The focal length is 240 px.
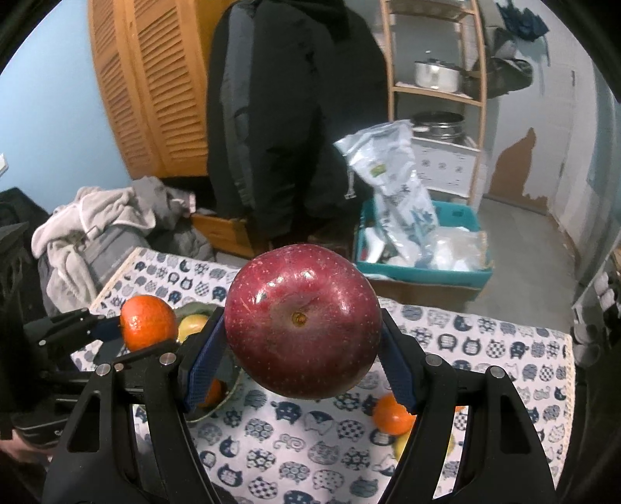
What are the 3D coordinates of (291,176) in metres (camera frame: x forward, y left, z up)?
(0.591, 0.022, 0.191)

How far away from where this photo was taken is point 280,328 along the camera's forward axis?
0.082 m

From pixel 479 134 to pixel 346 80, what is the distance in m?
0.415

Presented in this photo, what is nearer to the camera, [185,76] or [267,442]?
[267,442]

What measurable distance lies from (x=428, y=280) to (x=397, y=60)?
0.780 metres

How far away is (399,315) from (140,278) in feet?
2.082

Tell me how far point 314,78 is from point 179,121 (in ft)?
1.696

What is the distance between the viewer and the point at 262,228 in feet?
2.212

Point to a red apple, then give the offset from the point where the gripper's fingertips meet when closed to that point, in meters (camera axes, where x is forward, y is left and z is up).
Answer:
(303, 324), offset (-0.048, 0.000, 0.011)

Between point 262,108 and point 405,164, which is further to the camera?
point 405,164

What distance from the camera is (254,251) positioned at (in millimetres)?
1000

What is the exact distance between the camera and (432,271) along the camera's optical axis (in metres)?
0.471

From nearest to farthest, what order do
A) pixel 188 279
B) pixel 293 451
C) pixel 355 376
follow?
pixel 355 376, pixel 293 451, pixel 188 279

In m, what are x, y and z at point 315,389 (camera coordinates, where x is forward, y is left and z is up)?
(0.079, -0.006, -0.052)

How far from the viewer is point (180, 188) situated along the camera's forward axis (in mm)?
1037

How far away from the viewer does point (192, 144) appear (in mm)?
736

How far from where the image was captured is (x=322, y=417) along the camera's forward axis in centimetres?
28.6

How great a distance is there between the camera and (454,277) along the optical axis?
1.520ft
